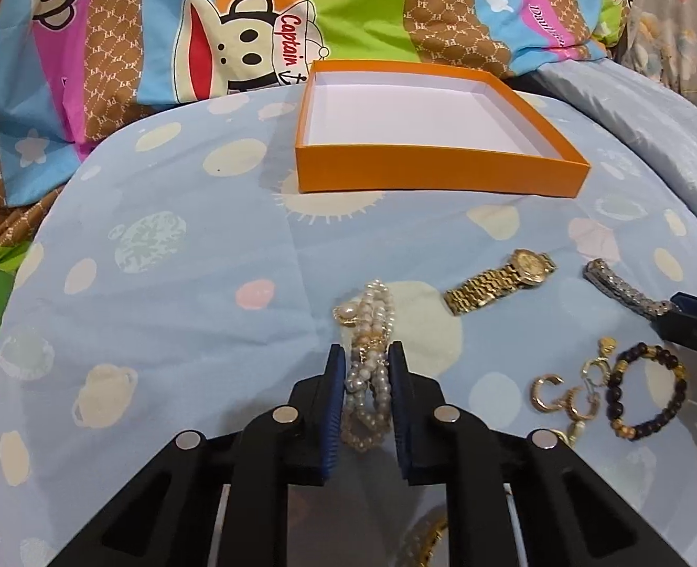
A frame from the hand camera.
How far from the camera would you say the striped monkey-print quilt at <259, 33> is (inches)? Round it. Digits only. 13
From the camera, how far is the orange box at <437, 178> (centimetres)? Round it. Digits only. 19
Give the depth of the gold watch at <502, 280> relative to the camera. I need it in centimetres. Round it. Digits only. 15
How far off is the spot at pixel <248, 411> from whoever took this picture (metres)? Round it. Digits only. 0.12
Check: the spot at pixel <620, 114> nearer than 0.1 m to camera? No
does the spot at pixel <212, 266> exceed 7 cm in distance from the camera Yes
